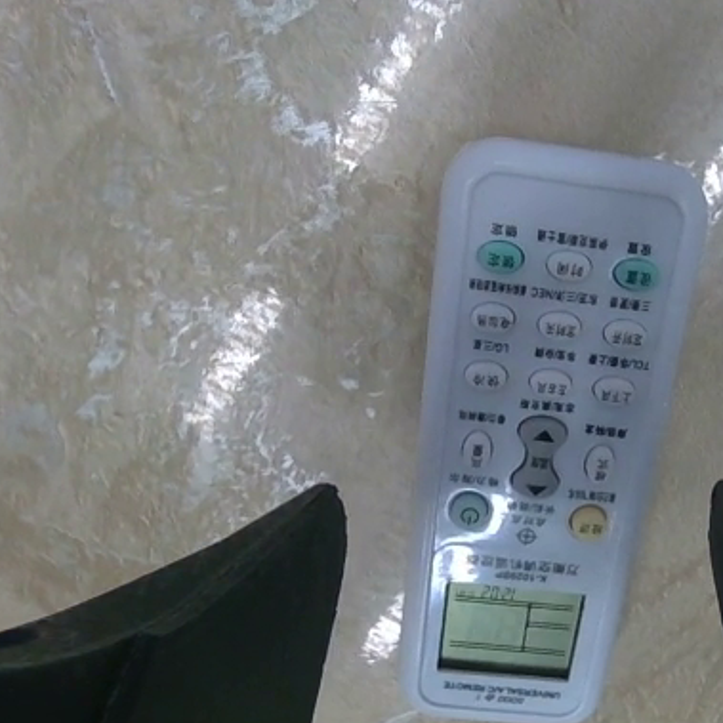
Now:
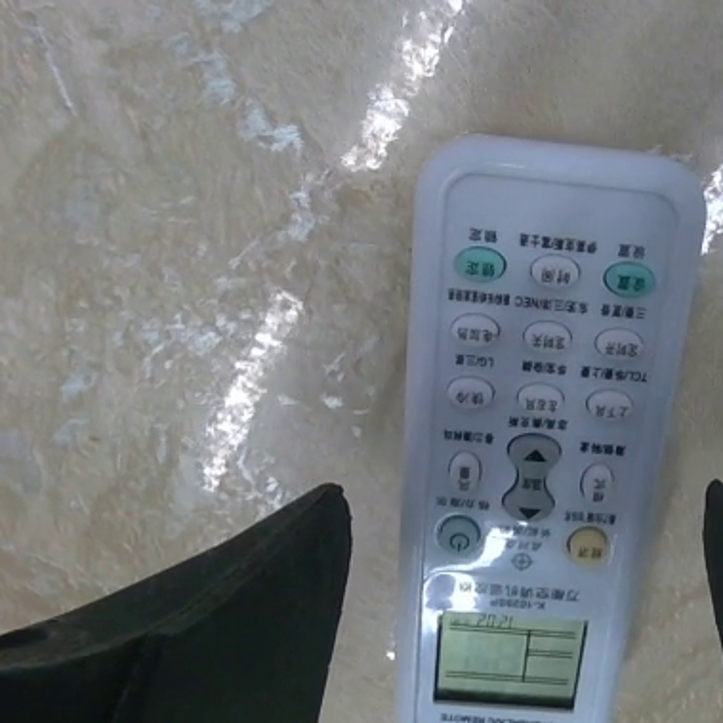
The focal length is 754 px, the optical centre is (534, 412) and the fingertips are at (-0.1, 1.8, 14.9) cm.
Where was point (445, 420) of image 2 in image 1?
[461, 401]
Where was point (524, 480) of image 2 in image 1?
[532, 459]
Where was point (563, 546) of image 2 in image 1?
[566, 522]
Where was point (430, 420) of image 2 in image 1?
[446, 401]
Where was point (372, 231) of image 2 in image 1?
[395, 223]
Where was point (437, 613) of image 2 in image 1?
[445, 584]
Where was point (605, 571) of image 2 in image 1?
[604, 546]
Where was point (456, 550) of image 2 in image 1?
[466, 524]
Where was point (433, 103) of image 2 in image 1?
[457, 107]
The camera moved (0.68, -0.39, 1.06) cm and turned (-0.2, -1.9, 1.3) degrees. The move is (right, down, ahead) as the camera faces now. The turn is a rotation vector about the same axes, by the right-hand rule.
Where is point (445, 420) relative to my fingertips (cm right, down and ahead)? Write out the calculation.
In image 1: (461, 401)
Lens distortion: small
Corrected for the turn = (461, 401) rotated by (0.2, 1.9, -1.3) degrees = (486, 400)
Parallax in x = 486 − 445 = 41 px
Pixels from centre = 486 − 534 = -48 px
Depth = (focal length × move right − pixels from centre × move ahead) / parallax = (754 × 0.68 − (-48) × 1.06) / 41 = (512.72 − (-50.88)) / 41 = 563.6 / 41 = 13.7 cm
Right of the camera = (x − centre x) × depth / focal length = (445 − 534) × 13.7 / 754 = -1.6 cm
Down from the camera = (y − centre y) × depth / focal length = (420 − 412) × 13.7 / 754 = 0.1 cm
From the fingertips = (right, down, depth) − fingertips = (-1.6, 0.1, 13.7) − (-0.1, 1.8, 14.9) = (-1.5, -1.7, -1.2) cm
Would closing now pinch that exact spot? no
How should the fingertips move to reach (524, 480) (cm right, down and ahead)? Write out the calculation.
In image 1: (532, 459)
Lens distortion: small
Corrected for the turn = (532, 459) rotated by (0.2, 1.9, -1.3) degrees = (558, 456)
Parallax in x = 558 − 524 = 34 px
Pixels from centre = 558 − 534 = 24 px
Depth = (focal length × move right − pixels from centre × move ahead) / parallax = (754 × 0.68 − 24 × 1.06) / 34 = (512.72 − 25.44) / 34 = 487.28 / 34 = 14.3 cm
Right of the camera = (x − centre x) × depth / focal length = (524 − 534) × 14.3 / 754 = -0.2 cm
Down from the camera = (y − centre y) × depth / focal length = (480 − 412) × 14.3 / 754 = 1.3 cm
From the fingertips = (right, down, depth) − fingertips = (-0.2, 1.3, 14.3) − (-0.1, 1.8, 14.9) = (-0.1, -0.5, -0.6) cm
Would closing now pinch that exact spot? yes
